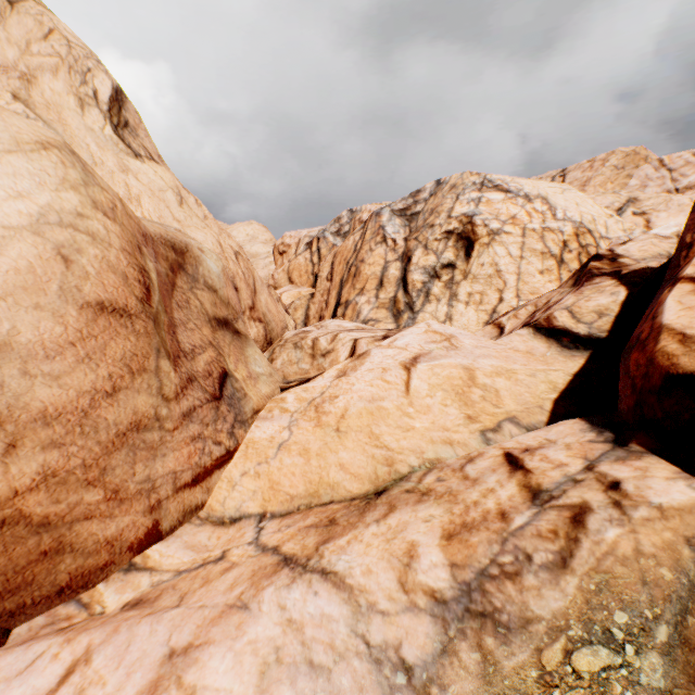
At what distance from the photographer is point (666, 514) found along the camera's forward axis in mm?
3650

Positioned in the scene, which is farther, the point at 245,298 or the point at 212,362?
the point at 245,298

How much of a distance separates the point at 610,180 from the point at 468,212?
61.5m

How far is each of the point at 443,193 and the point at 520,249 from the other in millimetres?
7237

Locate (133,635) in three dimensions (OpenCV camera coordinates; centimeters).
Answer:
(-283, 380, 459)

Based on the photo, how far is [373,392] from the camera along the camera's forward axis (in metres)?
7.96

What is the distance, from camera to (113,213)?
5.83m

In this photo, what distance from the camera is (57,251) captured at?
4848 millimetres

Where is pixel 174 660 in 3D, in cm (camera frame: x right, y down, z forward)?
(-211, 382, 424)

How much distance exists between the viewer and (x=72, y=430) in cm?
488

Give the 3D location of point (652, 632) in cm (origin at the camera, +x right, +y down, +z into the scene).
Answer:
(306, 287, 349)

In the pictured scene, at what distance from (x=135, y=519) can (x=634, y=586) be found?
6.97 metres

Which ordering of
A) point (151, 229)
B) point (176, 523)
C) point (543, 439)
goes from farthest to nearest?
point (151, 229) > point (176, 523) > point (543, 439)

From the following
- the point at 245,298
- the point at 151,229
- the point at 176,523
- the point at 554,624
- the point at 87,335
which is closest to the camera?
the point at 554,624

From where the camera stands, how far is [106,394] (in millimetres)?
5223

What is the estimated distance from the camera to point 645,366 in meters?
4.90

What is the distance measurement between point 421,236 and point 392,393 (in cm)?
1553

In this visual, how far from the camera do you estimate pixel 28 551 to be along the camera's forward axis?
187 inches

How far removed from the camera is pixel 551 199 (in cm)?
1894

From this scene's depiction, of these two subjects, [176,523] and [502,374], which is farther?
[502,374]

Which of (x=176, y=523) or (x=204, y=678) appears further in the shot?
(x=176, y=523)

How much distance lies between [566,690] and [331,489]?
4.32 m

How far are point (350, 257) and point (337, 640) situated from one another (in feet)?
82.3
